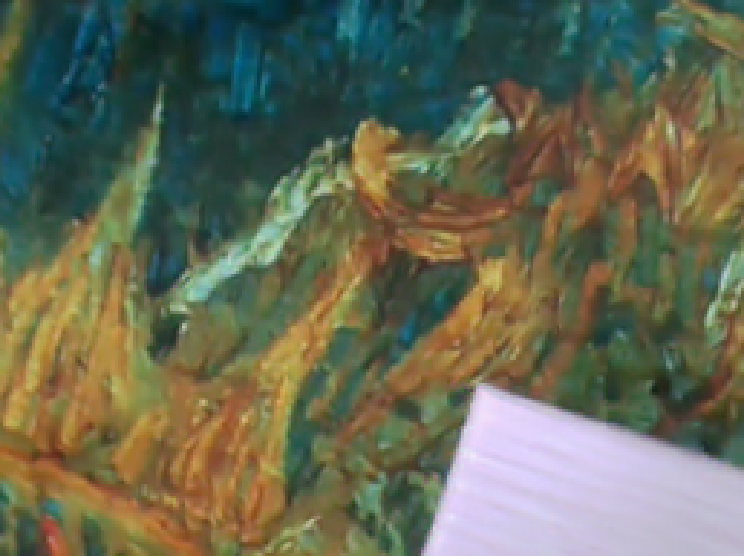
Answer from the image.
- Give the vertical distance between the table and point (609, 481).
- It's 7.0 cm up.
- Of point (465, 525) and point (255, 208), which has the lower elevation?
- Point (255, 208) is lower.
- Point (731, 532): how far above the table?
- Its height is 7.6 cm.
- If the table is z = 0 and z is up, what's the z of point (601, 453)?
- Its height is 6.9 cm.
